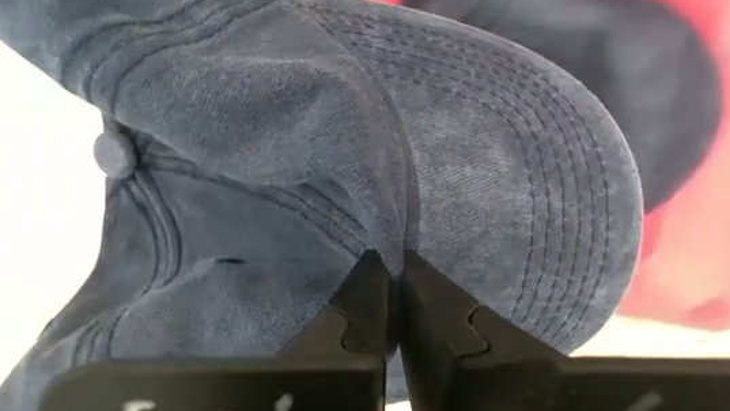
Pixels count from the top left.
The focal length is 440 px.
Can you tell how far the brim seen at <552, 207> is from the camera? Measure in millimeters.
132
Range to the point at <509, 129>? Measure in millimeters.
130
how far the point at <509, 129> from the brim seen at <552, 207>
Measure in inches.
1.0
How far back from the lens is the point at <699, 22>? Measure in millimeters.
217
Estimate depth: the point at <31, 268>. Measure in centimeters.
31.8
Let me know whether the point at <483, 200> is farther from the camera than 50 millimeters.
yes
